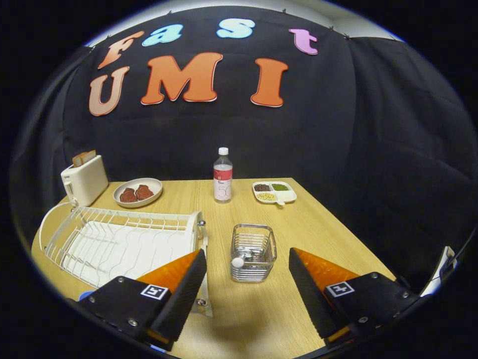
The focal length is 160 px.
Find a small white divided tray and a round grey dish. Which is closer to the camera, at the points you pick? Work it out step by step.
Small white divided tray: pixel (275, 192), depth ~ 56.6 cm
Round grey dish: pixel (138, 192), depth ~ 49.2 cm
Depths: 49.2 < 56.6
Closer to the camera: round grey dish
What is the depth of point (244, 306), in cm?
19.5
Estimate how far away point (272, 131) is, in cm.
70.4
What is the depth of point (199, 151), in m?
0.693
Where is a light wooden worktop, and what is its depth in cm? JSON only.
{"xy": [300, 234], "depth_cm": 38.8}
